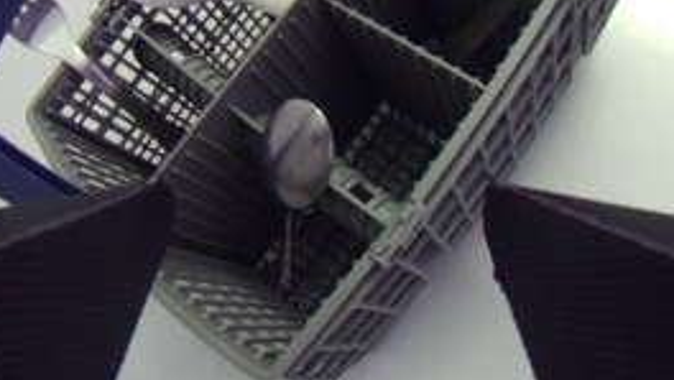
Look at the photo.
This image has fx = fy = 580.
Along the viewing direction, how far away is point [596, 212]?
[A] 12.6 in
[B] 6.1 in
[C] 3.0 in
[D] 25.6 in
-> C
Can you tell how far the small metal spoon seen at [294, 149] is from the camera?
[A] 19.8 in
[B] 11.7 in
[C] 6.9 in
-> C
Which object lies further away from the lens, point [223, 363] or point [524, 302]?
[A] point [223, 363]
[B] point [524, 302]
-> A
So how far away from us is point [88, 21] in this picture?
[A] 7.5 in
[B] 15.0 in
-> B
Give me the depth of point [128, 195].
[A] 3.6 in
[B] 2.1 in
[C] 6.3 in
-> A
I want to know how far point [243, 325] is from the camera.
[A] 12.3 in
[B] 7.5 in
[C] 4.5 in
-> B
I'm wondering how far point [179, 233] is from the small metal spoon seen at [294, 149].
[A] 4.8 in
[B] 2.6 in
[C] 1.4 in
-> B
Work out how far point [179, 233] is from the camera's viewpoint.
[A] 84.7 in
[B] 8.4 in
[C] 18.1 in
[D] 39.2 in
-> B
